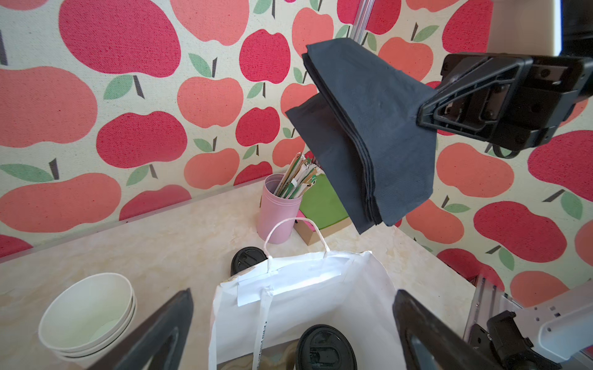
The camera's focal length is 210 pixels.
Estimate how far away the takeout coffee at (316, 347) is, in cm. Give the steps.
Physical size: about 8.1 cm
Edge pixels: (297, 347), (351, 347)
Size in pixels = 351 - 297 = 54 px
Depth = focal length * physical size / size in pixels = 210 * 8.1 / 54 = 31.5 cm
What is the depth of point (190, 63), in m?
0.496
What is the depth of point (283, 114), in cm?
77.9
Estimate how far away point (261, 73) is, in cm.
63.4
